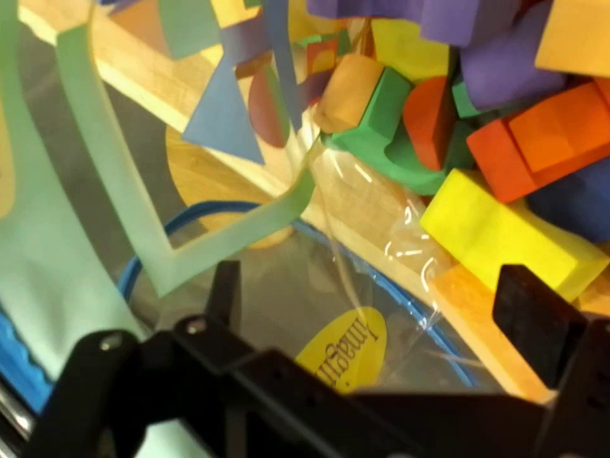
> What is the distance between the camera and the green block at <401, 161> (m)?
0.270 m.
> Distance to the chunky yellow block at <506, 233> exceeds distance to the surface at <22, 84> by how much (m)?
0.094 m.
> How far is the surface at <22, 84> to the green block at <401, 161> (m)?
0.194 m.
